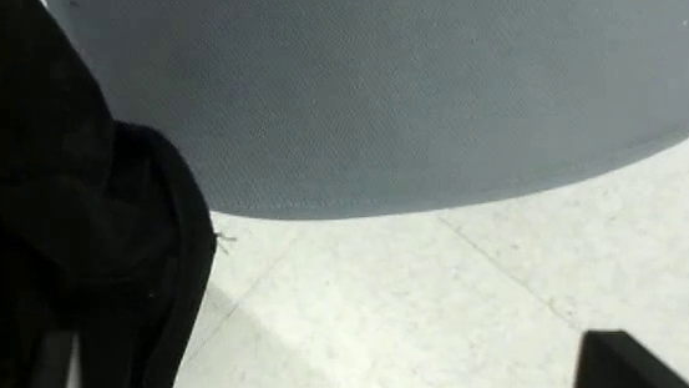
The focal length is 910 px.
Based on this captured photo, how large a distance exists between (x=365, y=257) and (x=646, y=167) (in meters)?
0.344

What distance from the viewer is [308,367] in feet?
4.121

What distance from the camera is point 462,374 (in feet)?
4.087

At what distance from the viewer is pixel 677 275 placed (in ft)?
3.942

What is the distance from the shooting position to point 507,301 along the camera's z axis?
4.006 ft

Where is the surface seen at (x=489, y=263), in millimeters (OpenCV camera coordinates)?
(178, 90, 1213)

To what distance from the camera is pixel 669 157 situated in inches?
46.18

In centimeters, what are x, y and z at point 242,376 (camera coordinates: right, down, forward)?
(-14.2, 25.5, 126.4)

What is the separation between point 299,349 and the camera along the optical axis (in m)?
1.252

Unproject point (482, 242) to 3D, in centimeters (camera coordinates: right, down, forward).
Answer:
(17.0, 6.3, 120.8)

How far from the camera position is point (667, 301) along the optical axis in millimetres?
1209

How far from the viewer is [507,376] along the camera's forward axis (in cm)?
124.2

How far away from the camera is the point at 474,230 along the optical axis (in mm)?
1205
